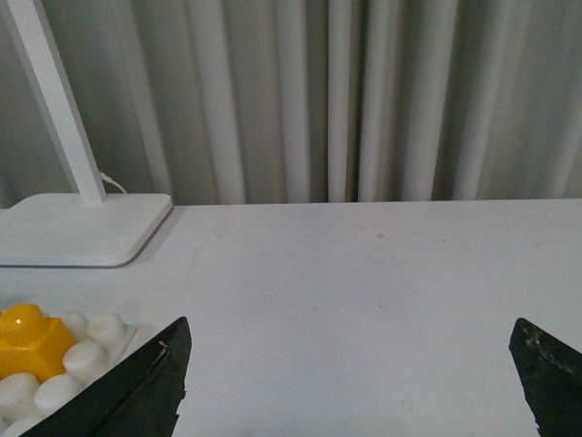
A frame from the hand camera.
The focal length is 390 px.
Relative to where the jaws point in the wrist view, the yellow block is 0.116 metres down.
The side of the gripper that the yellow block is on is the left.
Along the tool axis, the yellow block sits beyond the tool tip by 0.111 metres.
